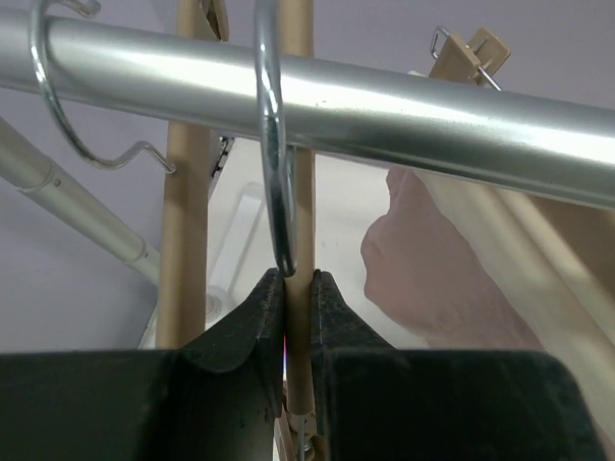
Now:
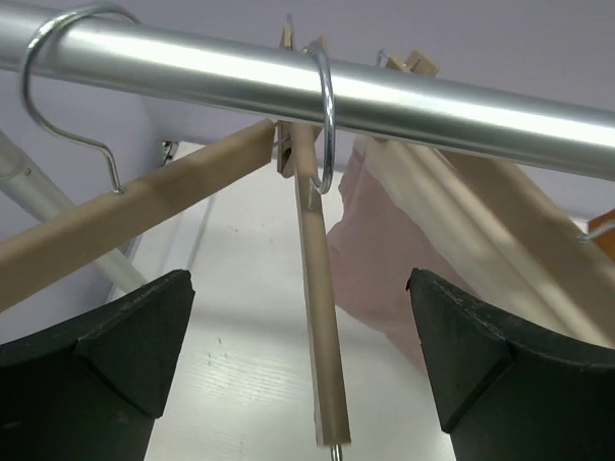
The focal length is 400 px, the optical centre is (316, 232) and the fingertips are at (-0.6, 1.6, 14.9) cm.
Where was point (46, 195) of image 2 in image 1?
[80, 204]
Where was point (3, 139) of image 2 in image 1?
[28, 148]
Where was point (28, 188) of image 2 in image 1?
[62, 199]
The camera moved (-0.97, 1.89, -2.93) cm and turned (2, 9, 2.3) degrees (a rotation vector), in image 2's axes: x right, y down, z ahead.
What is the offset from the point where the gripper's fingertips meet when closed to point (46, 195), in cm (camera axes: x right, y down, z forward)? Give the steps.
Same point in image 1: (80, 204)
Lens distortion: small
With the camera's turn undone = (80, 204) rotated by (-2, -9, -2.3) degrees = (-15, 228)
Parallax in x = -15 - 46 = -61 px
Pixels from centre = -15 - 316 = -331 px
Depth = (focal length * move right - pixels from centre * move ahead) / parallax = (400 * (-0.97) - (-331) * (-2.93)) / (-61) = (-388 - 969.83) / (-61) = -1357.83 / (-61) = 22.3 cm
Right of the camera: about -15.3 cm
Down from the camera: about -2.1 cm
From the fingertips = (right, down, depth) - fingertips = (-15.3, -2.1, 22.3) - (-0.6, 1.6, 14.9) = (-14.7, -3.7, 7.4) cm
Between the fingers? no
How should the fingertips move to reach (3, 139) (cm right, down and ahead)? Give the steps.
Same point in image 1: (28, 148)
Lens distortion: small
With the camera's turn undone = (28, 148) rotated by (-2, -9, -2.3) degrees = (-82, 166)
Parallax in x = -82 - 3 = -85 px
Pixels from centre = -82 - 316 = -398 px
Depth = (focal length * move right - pixels from centre * move ahead) / parallax = (400 * (-0.97) - (-398) * (-2.93)) / (-85) = (-388 - 1166.14) / (-85) = -1554.14 / (-85) = 18.3 cm
Right of the camera: about -14.5 cm
Down from the camera: about -4.3 cm
From the fingertips = (right, down, depth) - fingertips = (-14.5, -4.3, 18.3) - (-0.6, 1.6, 14.9) = (-13.9, -5.9, 3.4) cm
Between the fingers? no
